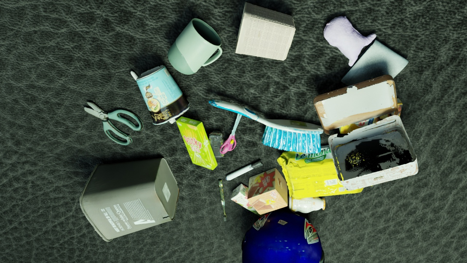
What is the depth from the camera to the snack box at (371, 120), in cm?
84.5
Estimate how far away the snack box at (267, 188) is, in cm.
99.9
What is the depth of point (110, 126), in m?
0.956
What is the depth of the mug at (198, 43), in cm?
77.3
